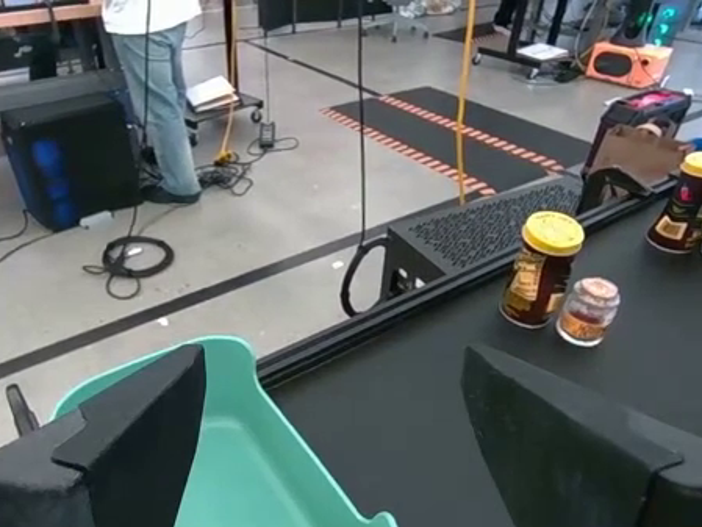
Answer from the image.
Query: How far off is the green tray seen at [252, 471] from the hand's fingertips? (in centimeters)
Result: ~30 cm
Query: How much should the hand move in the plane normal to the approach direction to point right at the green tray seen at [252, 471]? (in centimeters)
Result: 4 cm left, then 20 cm down
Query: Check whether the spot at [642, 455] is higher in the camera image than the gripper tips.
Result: no
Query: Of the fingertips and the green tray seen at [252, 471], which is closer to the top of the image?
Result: the fingertips
